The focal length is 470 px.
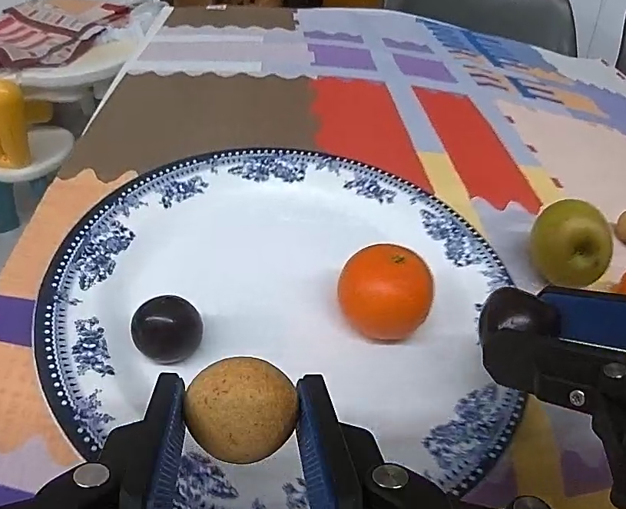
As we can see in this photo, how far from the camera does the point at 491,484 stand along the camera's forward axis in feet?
0.52

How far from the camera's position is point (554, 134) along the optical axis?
0.40 metres

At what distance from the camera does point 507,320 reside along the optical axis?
0.14m

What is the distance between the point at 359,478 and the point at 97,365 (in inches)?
4.81

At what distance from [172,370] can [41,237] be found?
109 mm

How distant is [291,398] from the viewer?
0.11 m

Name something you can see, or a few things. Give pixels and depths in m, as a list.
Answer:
- dark plum (168,327): 0.166 m
- round tan fruit (241,420): 0.098 m
- blue-patterned white plate (269,207): 0.251 m
- green apple (571,241): 0.218 m

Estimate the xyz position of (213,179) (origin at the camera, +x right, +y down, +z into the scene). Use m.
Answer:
(-0.054, -0.042, 0.254)

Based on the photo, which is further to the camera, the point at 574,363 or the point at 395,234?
the point at 395,234

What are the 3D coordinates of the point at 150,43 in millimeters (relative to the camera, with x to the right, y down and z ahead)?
(-166, -228, 448)

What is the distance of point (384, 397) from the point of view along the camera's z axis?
177mm

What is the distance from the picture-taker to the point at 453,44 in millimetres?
553

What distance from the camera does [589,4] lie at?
1.02 meters

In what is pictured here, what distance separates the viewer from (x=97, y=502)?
65 millimetres

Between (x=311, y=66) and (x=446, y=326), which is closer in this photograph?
(x=446, y=326)

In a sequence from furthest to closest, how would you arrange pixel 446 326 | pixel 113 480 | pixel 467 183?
pixel 467 183 > pixel 446 326 > pixel 113 480

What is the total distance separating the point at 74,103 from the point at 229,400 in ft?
4.21

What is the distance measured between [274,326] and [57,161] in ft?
3.70
